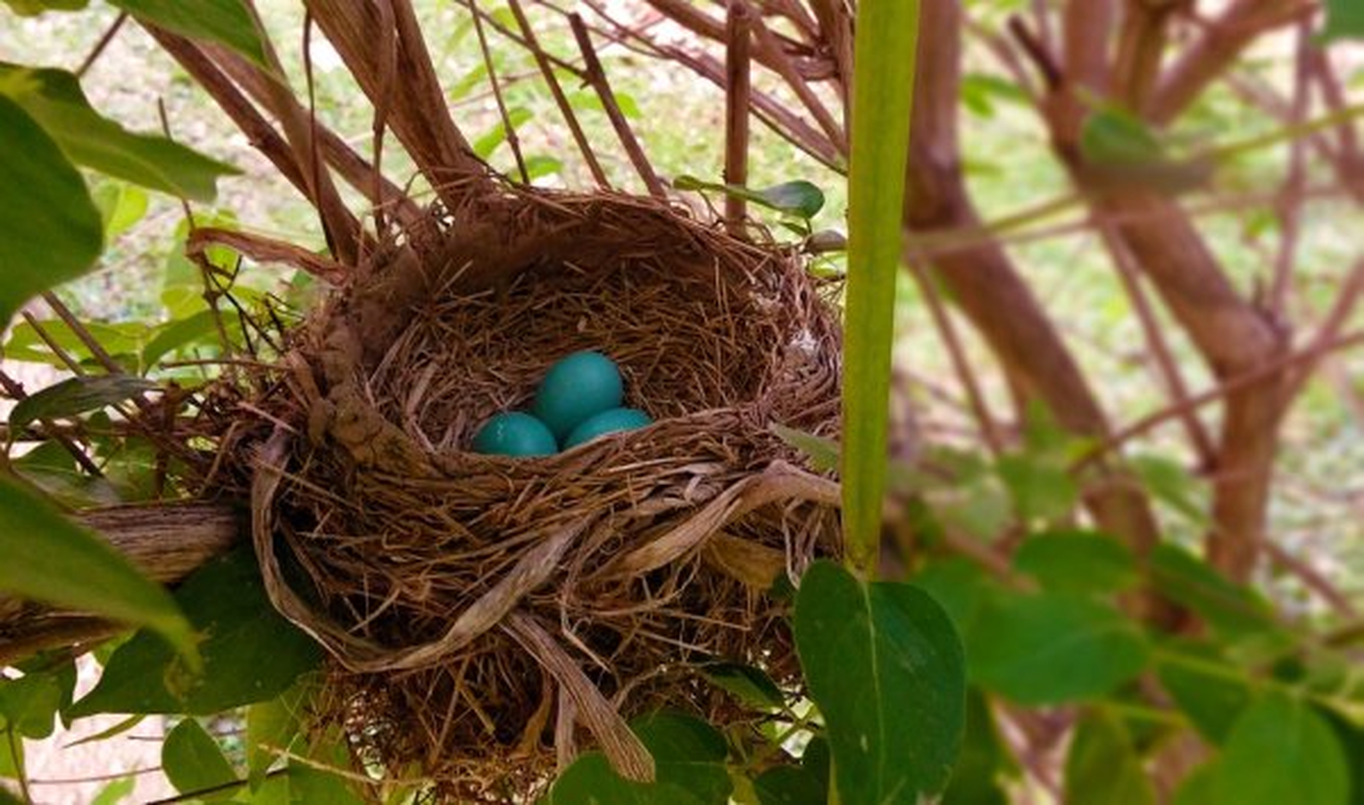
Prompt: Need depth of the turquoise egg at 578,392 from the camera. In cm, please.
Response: 74.3 cm

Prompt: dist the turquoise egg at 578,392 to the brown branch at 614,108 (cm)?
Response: 13.3 cm

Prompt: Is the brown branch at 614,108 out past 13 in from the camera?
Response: yes

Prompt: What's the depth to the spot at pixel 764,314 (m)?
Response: 0.692 m

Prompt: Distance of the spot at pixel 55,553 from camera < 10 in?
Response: no

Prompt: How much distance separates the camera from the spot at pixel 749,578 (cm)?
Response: 56.1 cm

